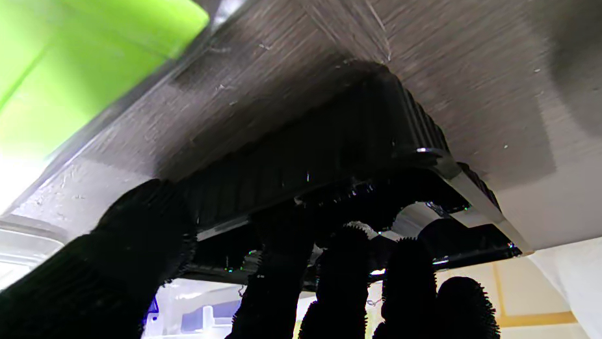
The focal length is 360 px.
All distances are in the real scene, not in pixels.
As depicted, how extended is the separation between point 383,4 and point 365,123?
0.03 metres

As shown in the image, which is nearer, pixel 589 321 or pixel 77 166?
pixel 77 166

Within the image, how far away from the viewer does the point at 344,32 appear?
0.302ft

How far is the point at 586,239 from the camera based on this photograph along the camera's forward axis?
12.75 inches

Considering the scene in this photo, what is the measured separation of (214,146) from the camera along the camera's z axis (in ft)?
0.44

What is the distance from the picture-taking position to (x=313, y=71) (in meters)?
0.10

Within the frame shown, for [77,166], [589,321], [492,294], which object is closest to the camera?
[77,166]

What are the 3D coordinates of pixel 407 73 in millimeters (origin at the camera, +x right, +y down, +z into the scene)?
(31, -28, 107)

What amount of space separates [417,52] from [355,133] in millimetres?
28

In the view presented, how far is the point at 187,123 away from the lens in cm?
12.3

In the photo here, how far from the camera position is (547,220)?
0.852ft

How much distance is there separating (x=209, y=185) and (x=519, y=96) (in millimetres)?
114

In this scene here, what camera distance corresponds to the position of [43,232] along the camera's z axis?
216 millimetres

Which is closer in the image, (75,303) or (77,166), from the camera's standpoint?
(75,303)

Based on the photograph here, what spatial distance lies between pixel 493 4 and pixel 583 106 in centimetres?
7.1

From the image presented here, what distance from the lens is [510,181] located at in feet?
0.62

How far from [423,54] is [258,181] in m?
0.06

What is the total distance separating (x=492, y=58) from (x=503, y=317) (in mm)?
337

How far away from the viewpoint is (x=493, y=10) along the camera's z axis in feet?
0.29

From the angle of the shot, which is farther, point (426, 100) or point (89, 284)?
point (426, 100)

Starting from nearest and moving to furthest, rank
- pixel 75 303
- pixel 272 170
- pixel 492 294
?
pixel 75 303 → pixel 272 170 → pixel 492 294

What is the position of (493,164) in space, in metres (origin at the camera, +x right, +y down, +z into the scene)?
(0.091, -0.002, 0.168)

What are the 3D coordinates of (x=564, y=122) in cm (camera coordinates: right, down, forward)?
(10.2, -1.8, 13.8)
